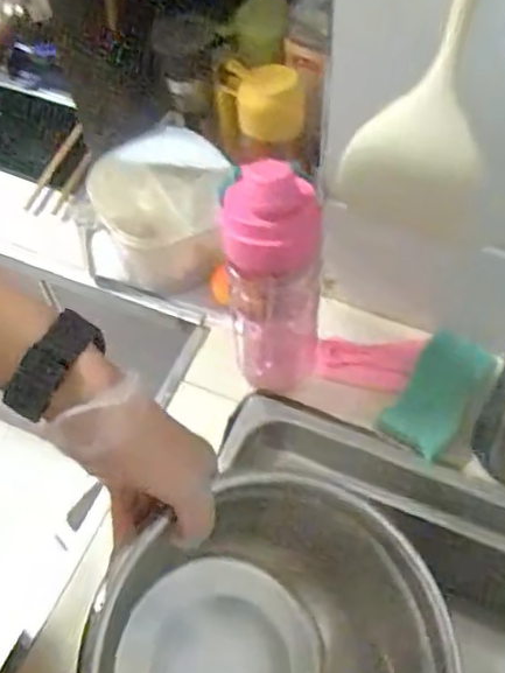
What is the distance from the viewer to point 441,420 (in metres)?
0.664

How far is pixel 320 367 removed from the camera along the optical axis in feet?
2.341

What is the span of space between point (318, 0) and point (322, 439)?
1.320ft

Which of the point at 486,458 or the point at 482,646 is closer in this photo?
the point at 486,458

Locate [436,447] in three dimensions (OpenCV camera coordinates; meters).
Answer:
(0.159, 0.096, 0.657)

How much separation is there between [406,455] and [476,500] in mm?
68

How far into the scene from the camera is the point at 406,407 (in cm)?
68.2

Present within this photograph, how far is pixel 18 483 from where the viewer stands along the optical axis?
3.473ft

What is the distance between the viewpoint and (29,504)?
1050 millimetres

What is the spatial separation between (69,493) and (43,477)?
0.045m

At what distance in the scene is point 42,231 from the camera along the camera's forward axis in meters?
0.835

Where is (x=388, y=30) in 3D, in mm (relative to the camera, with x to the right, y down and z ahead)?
(93, -209, 508)

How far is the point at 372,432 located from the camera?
2.229 feet

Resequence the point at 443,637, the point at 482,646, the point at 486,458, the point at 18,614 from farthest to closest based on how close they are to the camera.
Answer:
the point at 18,614 > the point at 482,646 > the point at 486,458 > the point at 443,637

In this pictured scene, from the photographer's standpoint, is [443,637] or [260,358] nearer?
[443,637]

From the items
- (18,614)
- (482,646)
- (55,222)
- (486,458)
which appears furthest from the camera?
(18,614)

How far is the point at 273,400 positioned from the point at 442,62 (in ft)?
1.257

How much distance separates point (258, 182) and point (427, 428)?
0.286 meters

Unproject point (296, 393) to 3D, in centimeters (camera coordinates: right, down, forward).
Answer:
(4.0, 5.3, 69.6)

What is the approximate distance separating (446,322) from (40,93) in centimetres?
59.4

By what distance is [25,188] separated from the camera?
85.0 cm

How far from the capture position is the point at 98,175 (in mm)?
740

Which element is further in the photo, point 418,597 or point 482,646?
point 482,646
